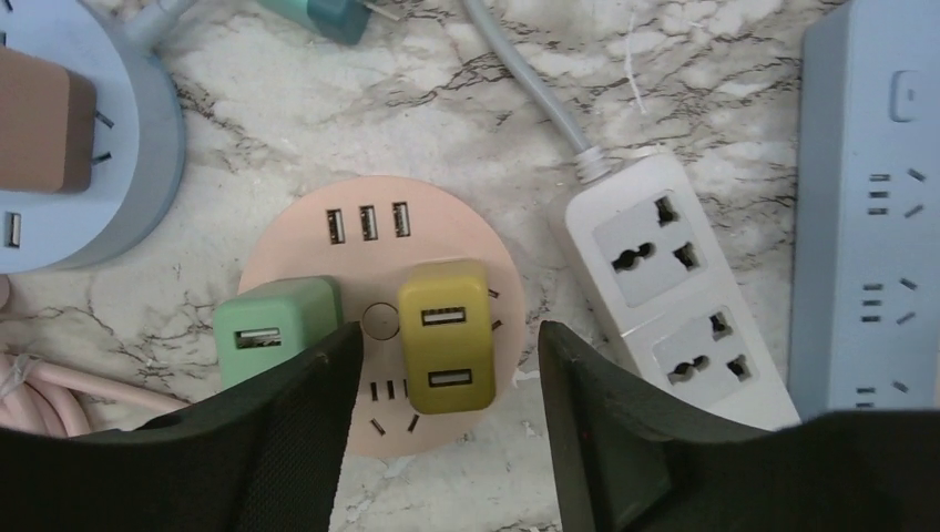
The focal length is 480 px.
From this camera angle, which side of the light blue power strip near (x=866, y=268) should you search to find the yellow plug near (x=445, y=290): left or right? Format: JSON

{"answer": "left"}

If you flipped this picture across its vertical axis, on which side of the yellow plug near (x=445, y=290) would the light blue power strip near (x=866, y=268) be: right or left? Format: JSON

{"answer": "left"}

